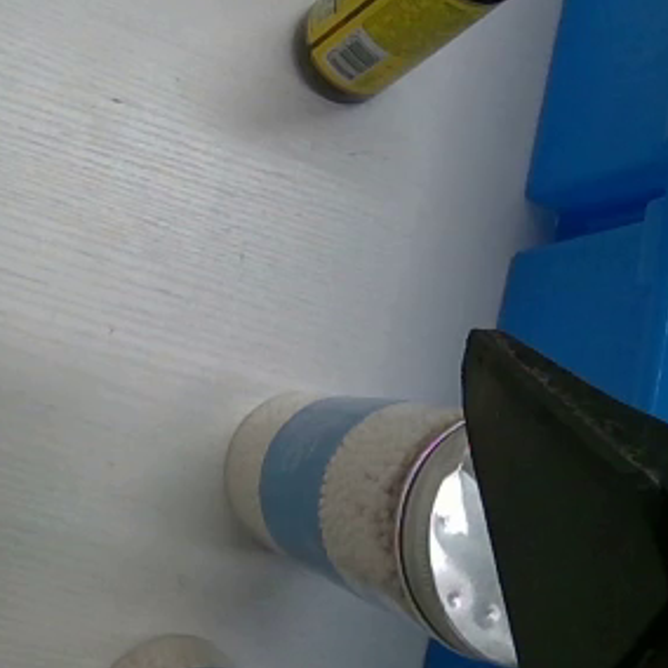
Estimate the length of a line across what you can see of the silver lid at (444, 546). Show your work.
Actual size ≈ 4.3 cm
Edge pixels: (424, 459), (469, 654)
Size in the image = √((469 - 424)² + (654 - 459)²) = 200 px
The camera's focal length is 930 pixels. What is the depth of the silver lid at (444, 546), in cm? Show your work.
Depth = focal length · actual size / size in the image = 930 · 4.3 / 200 = 20.0 cm
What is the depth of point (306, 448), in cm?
27.7
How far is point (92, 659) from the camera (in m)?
0.320
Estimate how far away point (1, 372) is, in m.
0.323
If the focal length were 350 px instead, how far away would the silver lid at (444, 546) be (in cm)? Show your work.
Depth = focal length · actual size / size in the image = 350 · 4.3 / 200 = 7.5 cm
